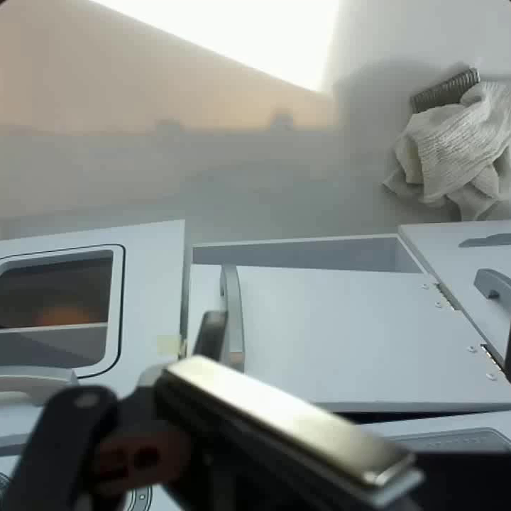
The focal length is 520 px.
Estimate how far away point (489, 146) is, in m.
0.581
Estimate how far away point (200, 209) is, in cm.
63.9
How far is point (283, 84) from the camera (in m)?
0.584
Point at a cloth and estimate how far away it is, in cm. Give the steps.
Pixel: (477, 150)
Edges: (450, 104), (497, 201)
Size in the image = sqrt((497 - 450)^2 + (201 - 104)^2) = 108 px
Real size: about 12.2 cm
Distance = focal length * real size / size in the image = 520 * 12.2 / 108 = 58.7 cm
